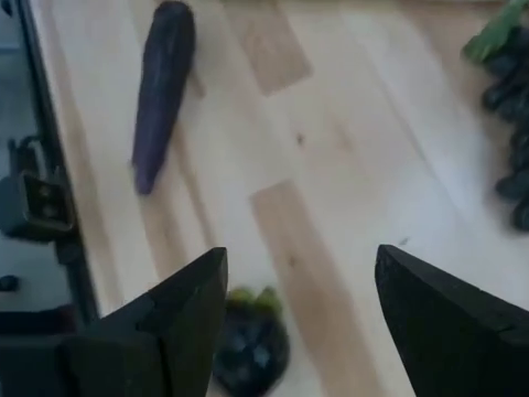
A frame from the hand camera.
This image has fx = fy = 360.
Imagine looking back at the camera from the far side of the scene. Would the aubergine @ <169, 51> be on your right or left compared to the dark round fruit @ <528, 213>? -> Right.
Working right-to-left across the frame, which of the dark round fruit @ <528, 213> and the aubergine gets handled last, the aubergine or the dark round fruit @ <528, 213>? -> The aubergine.
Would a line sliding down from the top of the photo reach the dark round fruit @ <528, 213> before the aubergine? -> No.
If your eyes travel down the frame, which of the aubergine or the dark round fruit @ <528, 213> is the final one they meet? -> The dark round fruit.
